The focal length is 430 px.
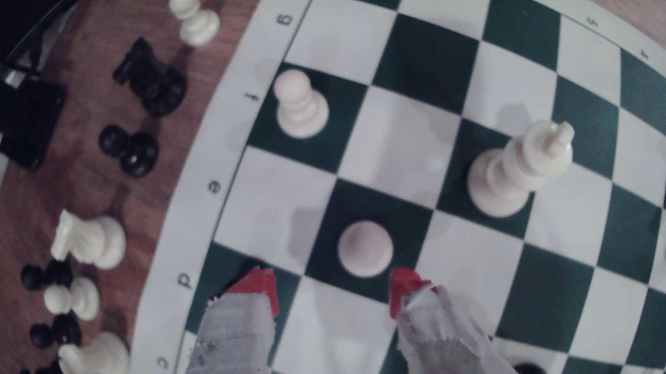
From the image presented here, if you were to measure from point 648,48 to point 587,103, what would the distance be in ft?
0.242

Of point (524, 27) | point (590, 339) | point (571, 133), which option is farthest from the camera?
point (524, 27)

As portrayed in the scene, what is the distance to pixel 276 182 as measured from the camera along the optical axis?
154 millimetres

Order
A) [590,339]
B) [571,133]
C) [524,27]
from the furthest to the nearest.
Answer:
1. [524,27]
2. [590,339]
3. [571,133]

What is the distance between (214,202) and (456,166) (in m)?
0.091

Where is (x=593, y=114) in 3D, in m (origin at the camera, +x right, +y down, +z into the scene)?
(0.107, -0.036, 0.156)

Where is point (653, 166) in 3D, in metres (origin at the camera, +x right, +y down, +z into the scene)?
(0.144, -0.014, 0.151)

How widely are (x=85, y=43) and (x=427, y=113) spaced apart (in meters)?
0.178

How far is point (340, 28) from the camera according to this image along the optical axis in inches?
6.46

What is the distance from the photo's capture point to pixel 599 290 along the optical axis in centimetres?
14.3

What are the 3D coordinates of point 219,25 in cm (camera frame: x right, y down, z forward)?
(-5.7, -7.5, 16.6)

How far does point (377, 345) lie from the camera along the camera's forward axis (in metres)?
0.143

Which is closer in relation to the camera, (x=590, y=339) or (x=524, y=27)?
(x=590, y=339)

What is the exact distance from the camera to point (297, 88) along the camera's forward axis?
13.0cm

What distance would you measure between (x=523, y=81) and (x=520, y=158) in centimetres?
6.6

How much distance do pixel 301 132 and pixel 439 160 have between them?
0.051 metres

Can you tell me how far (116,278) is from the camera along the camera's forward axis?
0.492 ft

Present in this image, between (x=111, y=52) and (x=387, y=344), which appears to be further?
(x=111, y=52)

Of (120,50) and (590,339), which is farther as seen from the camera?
(120,50)

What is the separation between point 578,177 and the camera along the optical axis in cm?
15.2

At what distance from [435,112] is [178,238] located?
4.29 inches

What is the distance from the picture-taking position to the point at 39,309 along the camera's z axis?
0.147 metres

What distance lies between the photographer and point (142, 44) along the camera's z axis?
0.418ft
